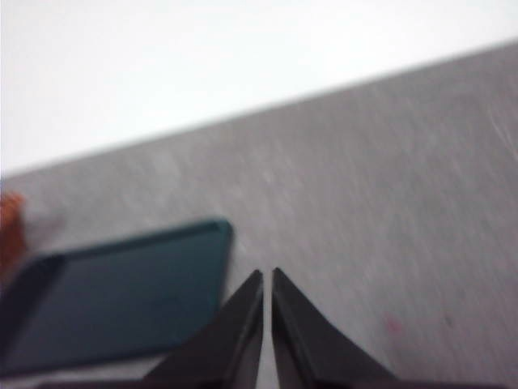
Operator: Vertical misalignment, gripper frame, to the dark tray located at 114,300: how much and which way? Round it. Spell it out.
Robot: fifteen centimetres down
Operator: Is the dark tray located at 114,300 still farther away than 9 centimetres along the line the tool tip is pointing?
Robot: yes
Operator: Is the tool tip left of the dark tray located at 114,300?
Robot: no
